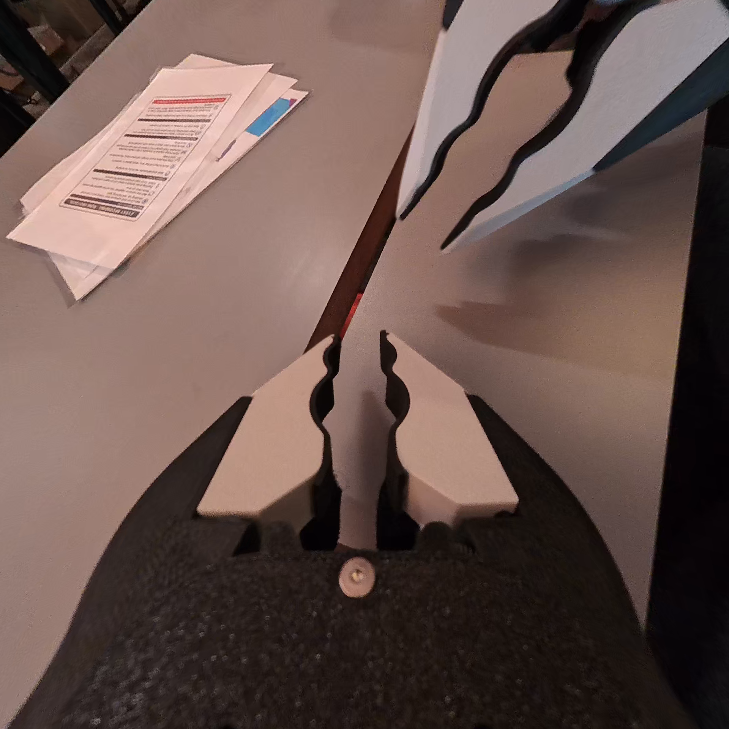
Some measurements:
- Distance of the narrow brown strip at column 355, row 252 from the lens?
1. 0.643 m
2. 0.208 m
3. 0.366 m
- 2. 0.208 m
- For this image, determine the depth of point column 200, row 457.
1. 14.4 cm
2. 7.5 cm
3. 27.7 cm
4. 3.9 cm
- 2. 7.5 cm
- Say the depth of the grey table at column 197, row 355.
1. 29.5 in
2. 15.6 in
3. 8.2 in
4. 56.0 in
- 3. 8.2 in
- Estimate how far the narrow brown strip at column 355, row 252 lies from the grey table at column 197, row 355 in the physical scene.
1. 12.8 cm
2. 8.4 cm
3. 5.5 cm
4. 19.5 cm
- 1. 12.8 cm
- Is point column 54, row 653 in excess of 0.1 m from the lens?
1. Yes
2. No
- 1. Yes
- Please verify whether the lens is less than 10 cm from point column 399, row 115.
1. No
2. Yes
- 1. No
